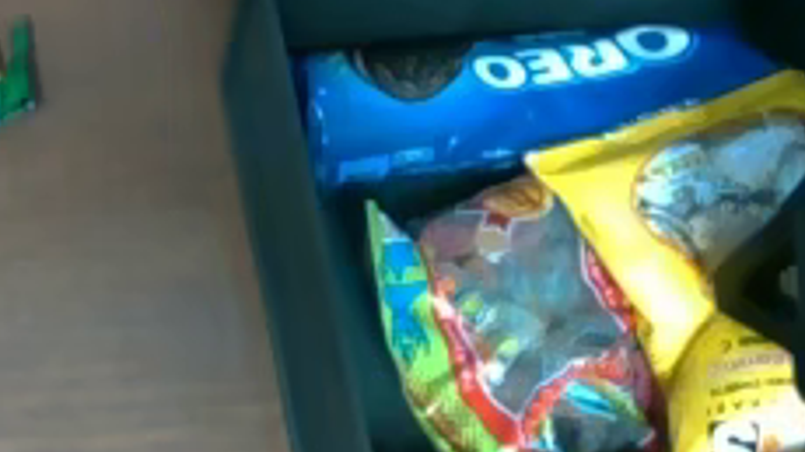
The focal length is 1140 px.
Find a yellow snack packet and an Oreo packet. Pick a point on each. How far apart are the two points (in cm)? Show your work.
Yellow snack packet: pixel (670, 183), depth ~ 36.0 cm
Oreo packet: pixel (421, 106), depth ~ 36.1 cm
Offset across the image ~ 8.2 cm
Depth offset = 36.1 - 36.0 = 0.1 cm
Straight-line distance = sqrt(offset across the image**2 + depth offset**2) = sqrt(8.2**2 + 0.1**2) = 8.2 cm
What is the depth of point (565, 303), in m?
0.37
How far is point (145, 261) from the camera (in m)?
0.37
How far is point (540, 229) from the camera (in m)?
0.38
